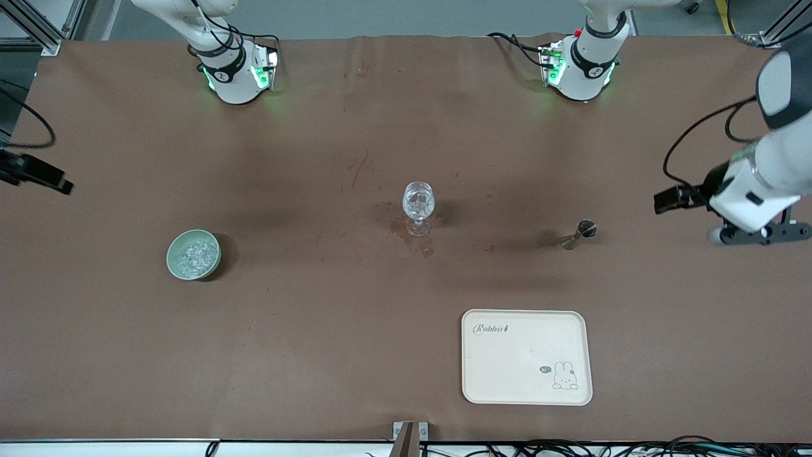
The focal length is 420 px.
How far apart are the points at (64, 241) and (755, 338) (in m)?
1.813
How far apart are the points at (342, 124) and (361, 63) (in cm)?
22.7
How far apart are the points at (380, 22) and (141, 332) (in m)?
2.122
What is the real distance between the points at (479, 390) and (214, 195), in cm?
89.0
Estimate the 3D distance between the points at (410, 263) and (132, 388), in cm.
73.9
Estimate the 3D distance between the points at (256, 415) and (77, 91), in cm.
116.8
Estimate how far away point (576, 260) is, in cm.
109.7
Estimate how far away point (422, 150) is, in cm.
122.8
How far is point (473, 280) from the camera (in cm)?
107.8
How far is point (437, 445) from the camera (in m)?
0.962
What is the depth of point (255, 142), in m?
1.252
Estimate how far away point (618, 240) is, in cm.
111.7
